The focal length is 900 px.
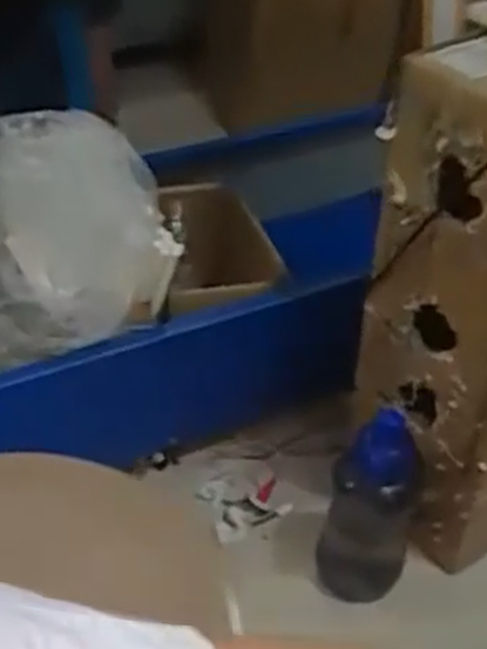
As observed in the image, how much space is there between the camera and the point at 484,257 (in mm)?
890

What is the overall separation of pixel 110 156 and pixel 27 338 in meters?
0.227

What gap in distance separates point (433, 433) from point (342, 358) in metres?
0.227

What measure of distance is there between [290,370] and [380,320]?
20.9 centimetres

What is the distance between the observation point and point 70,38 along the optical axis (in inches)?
50.37

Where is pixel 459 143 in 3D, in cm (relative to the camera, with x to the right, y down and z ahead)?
(19.8, -16.3, 87.1)

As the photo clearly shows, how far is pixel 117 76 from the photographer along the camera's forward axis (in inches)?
85.79

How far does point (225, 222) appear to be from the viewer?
134.8cm

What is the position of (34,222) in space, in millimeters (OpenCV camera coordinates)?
(-234, -112, 1027)

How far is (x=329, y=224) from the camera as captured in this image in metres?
1.468

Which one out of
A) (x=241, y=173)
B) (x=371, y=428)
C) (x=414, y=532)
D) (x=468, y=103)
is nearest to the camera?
(x=468, y=103)

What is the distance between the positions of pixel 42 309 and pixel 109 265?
92mm

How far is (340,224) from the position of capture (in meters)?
1.457

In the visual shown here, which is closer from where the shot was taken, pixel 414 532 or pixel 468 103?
pixel 468 103

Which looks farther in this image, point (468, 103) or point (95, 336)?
point (95, 336)

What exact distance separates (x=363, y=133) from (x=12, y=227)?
660 millimetres

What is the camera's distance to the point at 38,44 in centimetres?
126.4

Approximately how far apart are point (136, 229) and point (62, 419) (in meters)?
0.244

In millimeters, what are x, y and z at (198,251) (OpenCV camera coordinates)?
(-66, -105, 1356)

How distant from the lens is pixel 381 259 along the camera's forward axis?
3.311 feet

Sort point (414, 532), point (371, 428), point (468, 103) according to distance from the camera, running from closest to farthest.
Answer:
point (468, 103) → point (371, 428) → point (414, 532)

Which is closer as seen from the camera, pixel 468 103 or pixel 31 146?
pixel 468 103

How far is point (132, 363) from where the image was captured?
42.42 inches
